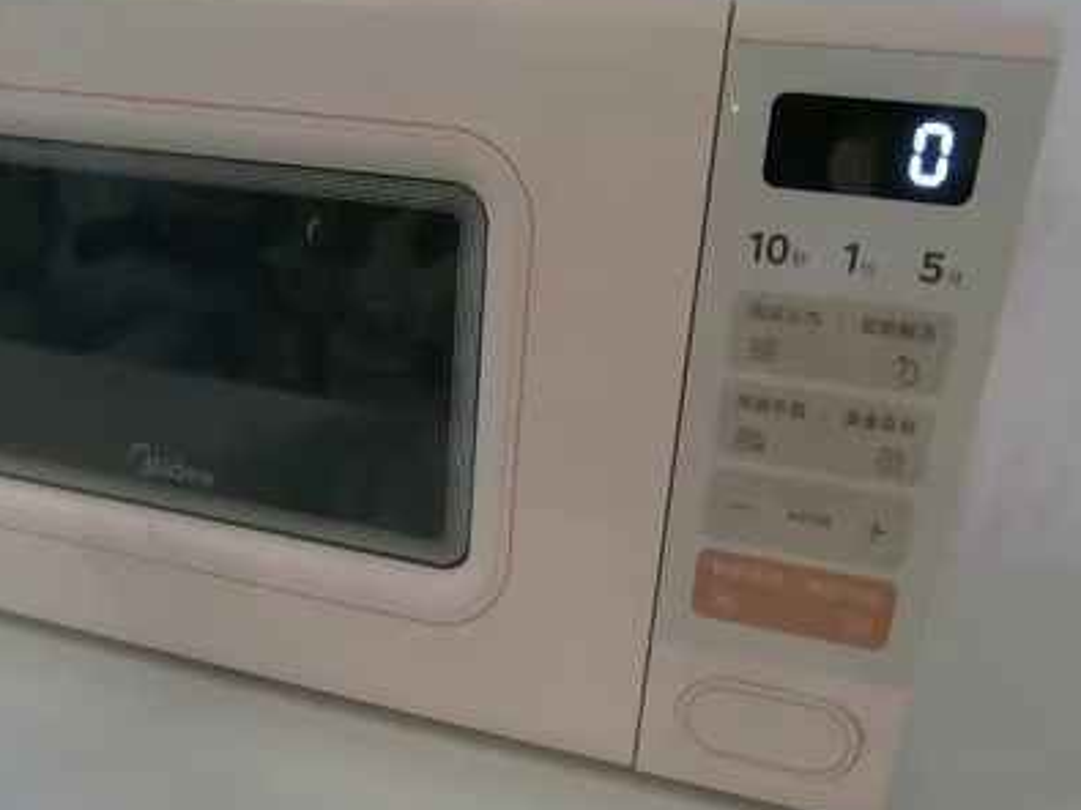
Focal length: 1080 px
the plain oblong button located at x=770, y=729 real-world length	6 centimetres
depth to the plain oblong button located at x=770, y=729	34 centimetres
